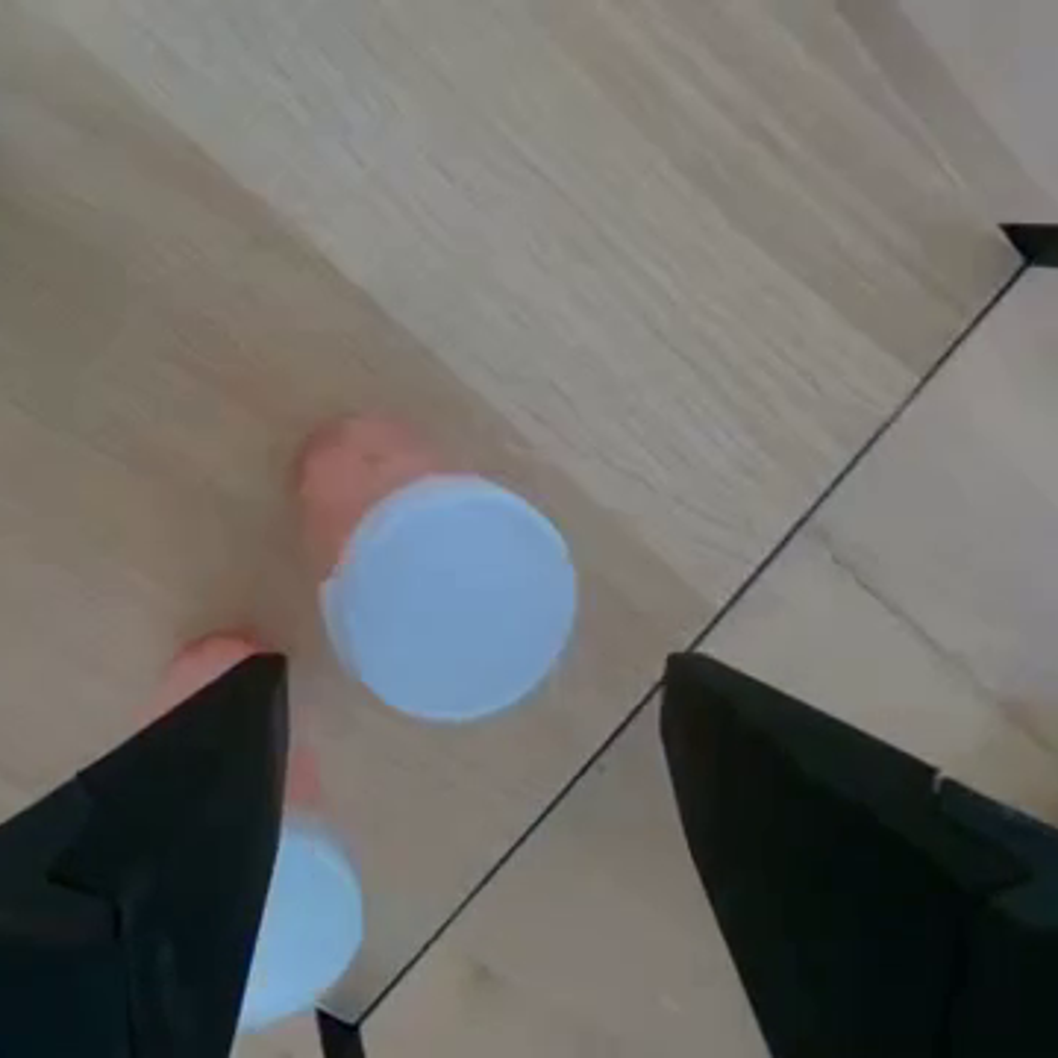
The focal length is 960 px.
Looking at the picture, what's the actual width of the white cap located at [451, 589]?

2.7 centimeters

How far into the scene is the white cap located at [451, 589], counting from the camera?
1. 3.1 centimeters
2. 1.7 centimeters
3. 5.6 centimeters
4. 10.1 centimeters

4.

